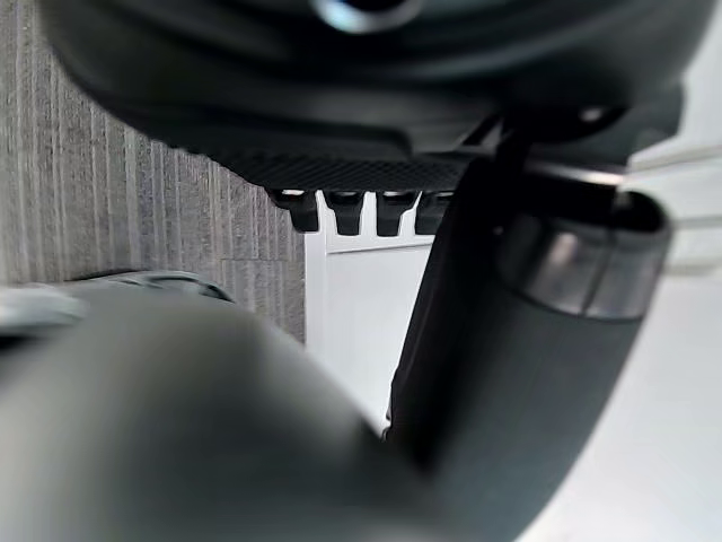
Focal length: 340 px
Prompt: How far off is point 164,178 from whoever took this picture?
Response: About 51.8 cm

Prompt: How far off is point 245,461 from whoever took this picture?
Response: About 9.9 cm

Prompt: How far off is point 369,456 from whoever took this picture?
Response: About 6.7 cm

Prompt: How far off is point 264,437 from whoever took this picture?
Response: About 11.1 cm

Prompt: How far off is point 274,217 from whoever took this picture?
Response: About 61.6 cm

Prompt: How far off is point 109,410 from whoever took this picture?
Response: About 9.2 cm

